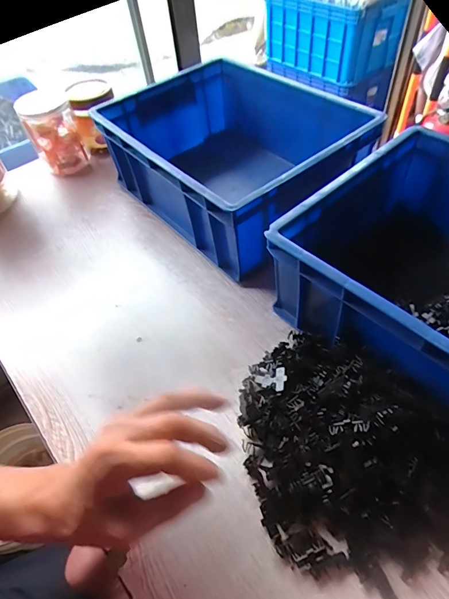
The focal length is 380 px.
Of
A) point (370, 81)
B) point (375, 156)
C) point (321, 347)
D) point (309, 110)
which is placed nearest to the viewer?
point (321, 347)

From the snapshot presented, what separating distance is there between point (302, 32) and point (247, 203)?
183.8 centimetres

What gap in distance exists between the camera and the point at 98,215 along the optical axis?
0.650 m

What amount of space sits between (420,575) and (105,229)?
573 millimetres

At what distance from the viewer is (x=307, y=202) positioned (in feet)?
1.289

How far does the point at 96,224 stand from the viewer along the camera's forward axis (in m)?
0.629

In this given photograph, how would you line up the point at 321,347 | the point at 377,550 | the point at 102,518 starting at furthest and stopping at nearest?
1. the point at 321,347
2. the point at 377,550
3. the point at 102,518

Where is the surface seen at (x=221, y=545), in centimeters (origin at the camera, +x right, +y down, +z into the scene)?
(-0.3, 20.5, 31.8)

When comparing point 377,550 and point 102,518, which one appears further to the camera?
point 377,550

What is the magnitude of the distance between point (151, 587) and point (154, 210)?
49.4 centimetres

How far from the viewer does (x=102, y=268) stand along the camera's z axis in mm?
551

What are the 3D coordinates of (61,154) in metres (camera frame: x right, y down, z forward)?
(-0.292, -0.260, 0.681)

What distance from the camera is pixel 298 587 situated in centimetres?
29.5

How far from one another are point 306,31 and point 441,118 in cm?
83.4

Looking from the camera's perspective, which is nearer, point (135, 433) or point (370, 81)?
point (135, 433)

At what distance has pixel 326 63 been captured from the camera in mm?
1820

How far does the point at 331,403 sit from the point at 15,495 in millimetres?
272

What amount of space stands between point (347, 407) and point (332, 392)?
0.060 ft

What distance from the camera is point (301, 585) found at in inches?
11.65

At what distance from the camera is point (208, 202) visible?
1.387 ft

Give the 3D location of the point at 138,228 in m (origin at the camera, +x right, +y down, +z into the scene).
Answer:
(-0.135, -0.111, 0.595)

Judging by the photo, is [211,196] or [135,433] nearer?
[135,433]

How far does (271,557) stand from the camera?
1.013 ft
